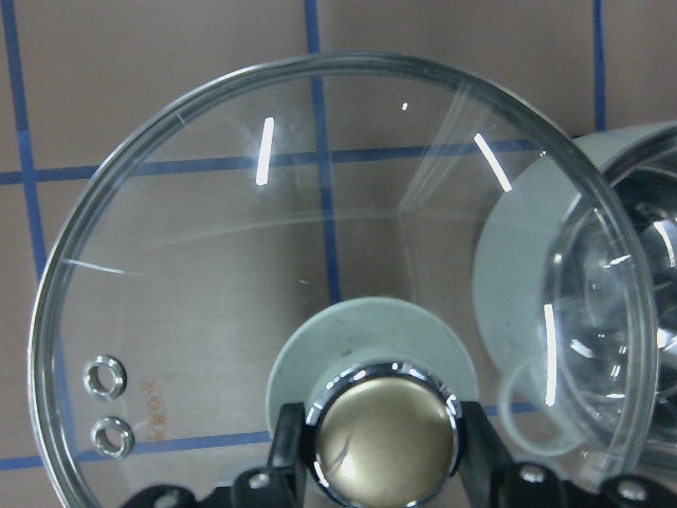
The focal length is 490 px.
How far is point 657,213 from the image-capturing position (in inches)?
14.87

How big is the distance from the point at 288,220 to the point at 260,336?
10.0 centimetres

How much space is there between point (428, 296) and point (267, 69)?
275mm

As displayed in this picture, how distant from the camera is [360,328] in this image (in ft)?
0.527

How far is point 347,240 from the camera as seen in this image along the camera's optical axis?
0.411 m

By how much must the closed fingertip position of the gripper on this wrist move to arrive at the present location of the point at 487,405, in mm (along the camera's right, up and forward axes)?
(109, -70, 250)

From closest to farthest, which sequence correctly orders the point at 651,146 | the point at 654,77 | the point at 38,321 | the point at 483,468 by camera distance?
1. the point at 483,468
2. the point at 38,321
3. the point at 651,146
4. the point at 654,77

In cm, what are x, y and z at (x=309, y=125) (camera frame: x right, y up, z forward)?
(-2.7, 10.2, 38.9)

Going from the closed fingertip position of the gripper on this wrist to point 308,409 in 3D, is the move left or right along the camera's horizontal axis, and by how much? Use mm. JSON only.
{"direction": "left", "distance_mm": 22}

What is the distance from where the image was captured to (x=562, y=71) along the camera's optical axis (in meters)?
0.401

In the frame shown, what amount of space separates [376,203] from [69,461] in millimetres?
284

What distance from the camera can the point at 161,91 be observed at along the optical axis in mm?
385

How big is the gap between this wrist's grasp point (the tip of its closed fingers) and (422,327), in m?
0.037

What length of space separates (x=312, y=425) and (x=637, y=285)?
0.493 ft

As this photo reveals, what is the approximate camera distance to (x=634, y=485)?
4.02 inches

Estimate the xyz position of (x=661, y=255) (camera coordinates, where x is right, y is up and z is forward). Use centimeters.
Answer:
(25.1, -0.2, 38.4)

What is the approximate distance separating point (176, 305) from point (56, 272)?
0.226m

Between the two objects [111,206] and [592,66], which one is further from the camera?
[592,66]

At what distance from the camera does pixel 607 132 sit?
0.395 meters

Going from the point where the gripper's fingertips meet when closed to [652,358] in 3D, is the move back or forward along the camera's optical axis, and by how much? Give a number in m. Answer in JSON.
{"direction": "forward", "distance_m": 0.044}

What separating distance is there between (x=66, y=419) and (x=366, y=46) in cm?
33.2

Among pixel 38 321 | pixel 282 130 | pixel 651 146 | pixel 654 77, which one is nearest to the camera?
pixel 38 321

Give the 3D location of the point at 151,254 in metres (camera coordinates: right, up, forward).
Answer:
(-0.151, -0.001, 0.385)

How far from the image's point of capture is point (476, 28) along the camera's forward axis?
1.294ft

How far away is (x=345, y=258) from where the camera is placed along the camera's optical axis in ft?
1.352

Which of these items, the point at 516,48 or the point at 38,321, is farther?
the point at 516,48

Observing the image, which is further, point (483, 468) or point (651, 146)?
point (651, 146)
